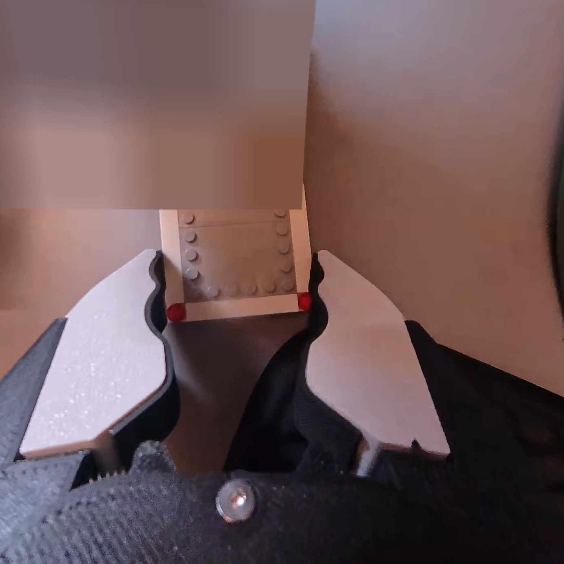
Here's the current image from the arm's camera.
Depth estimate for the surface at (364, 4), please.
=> Close to 6.6in.
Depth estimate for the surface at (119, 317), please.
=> Close to 3.3in.
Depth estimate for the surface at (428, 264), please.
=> Close to 6.5in.
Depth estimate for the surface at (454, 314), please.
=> Close to 6.6in.
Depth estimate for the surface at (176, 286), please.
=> Close to 5.2in.
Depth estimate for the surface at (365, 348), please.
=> Close to 3.4in.
